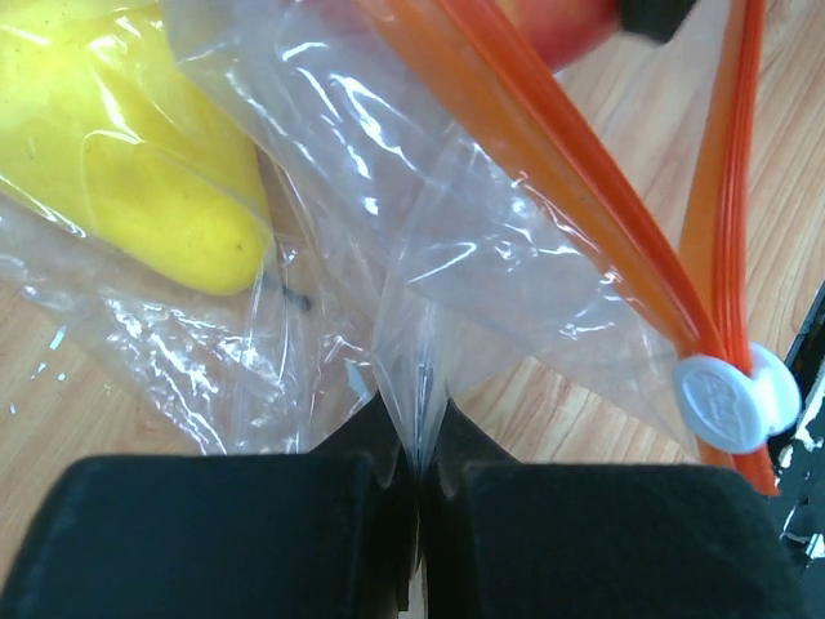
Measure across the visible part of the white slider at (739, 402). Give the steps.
Physical size ≈ 1.3 cm
Endpoints: (731, 366), (752, 452)
Apparent size = sqrt((752 - 731)^2 + (452 - 366)^2) = 89 px
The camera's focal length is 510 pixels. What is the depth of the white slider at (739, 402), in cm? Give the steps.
Depth = focal length * physical size / apparent size = 510 * 1.3 / 89 = 7.4 cm
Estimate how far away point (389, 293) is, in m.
0.159
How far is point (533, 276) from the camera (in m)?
0.159
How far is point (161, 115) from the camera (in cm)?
12.6
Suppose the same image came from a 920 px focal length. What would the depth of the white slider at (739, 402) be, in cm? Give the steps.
Depth = focal length * physical size / apparent size = 920 * 1.3 / 89 = 13.4 cm
